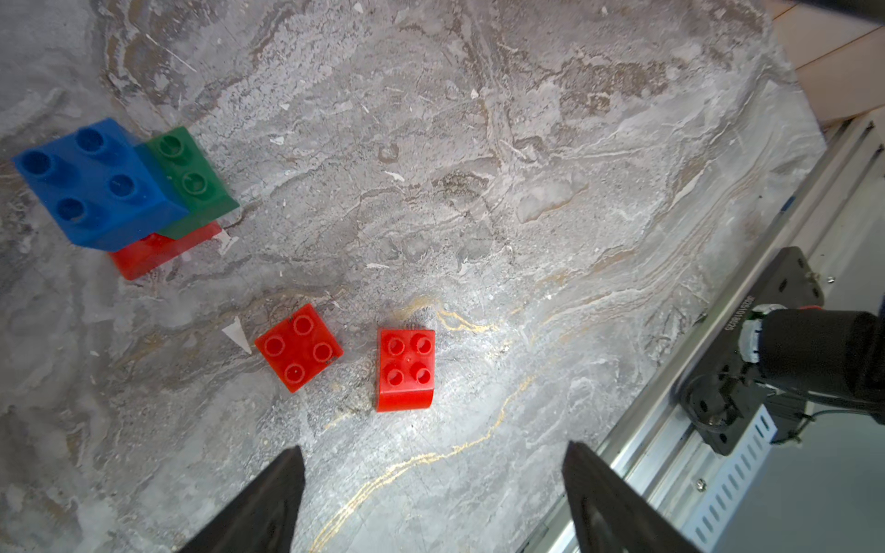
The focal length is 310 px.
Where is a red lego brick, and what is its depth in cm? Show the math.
Position in the image: (299, 348)
Opposite edges: (281, 322), (318, 373)
Apparent span = sqrt((318 - 281)^2 + (373 - 322)^2) = 63 px
Physical span ≈ 3.1 cm
Distance from the camera = focal length * physical span / apparent span = 310 * 3.1 / 63 = 15.3 cm
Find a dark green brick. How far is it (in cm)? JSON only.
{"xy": [198, 185], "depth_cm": 13.3}
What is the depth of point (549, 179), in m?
0.230
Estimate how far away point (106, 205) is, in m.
0.108
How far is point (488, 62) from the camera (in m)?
0.218
